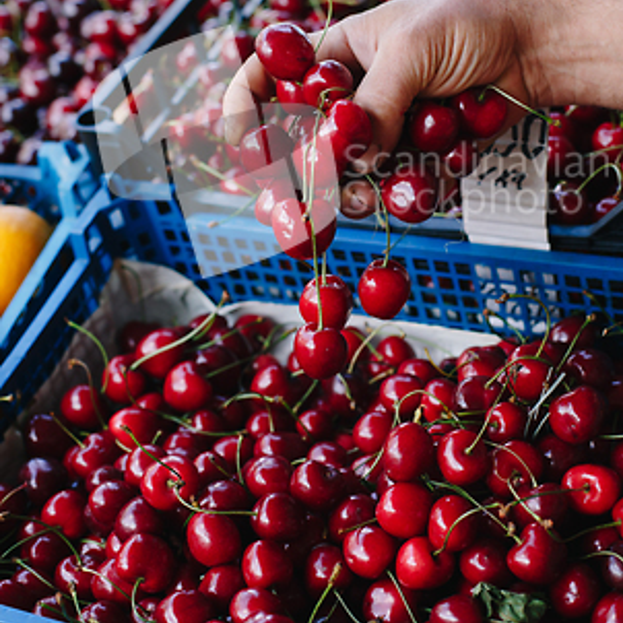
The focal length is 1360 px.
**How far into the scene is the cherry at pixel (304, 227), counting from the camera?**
55.1 cm

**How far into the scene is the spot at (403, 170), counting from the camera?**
58.5 cm

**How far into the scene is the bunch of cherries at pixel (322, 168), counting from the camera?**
55.2 cm

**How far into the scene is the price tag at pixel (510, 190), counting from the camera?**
65.9 cm

